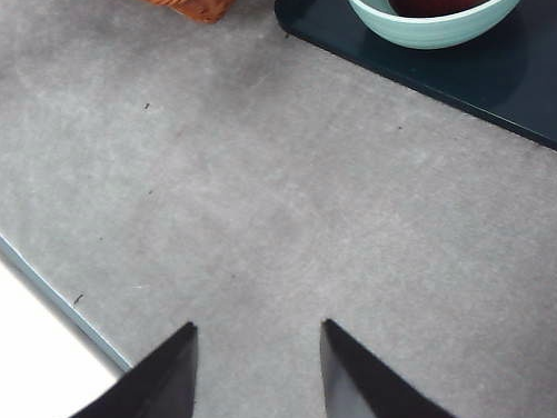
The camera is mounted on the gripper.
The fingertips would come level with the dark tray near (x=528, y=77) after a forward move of 209 millimetres.
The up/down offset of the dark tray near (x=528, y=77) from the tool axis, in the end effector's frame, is 41 millimetres up.
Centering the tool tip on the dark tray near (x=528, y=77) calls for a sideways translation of 163 millimetres to the right.
